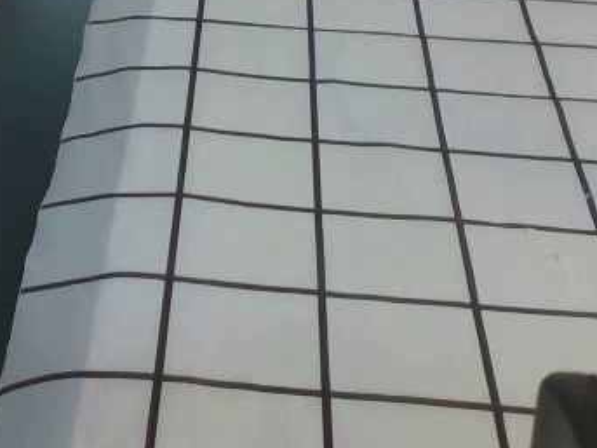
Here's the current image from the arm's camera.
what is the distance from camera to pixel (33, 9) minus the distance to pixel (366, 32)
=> 0.126 metres
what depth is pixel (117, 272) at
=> 0.373 metres
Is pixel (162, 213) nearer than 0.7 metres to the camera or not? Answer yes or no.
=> yes
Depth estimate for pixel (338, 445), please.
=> 0.336 metres
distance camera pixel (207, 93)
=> 0.457 metres
